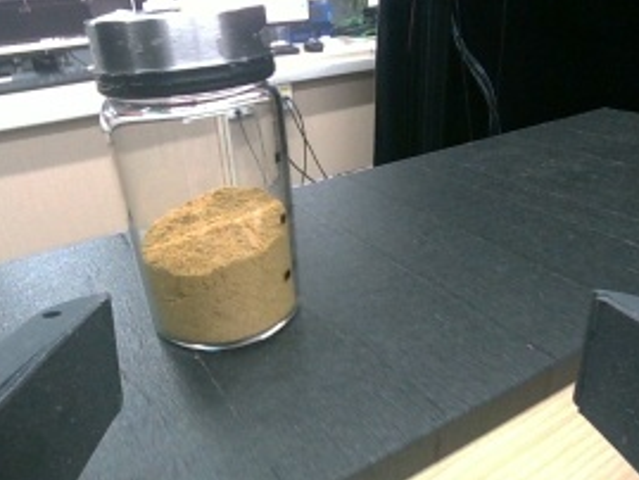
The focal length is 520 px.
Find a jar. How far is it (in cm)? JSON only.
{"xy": [193, 124], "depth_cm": 16.1}
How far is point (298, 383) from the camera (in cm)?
18.1
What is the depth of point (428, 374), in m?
0.18
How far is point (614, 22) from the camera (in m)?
1.03
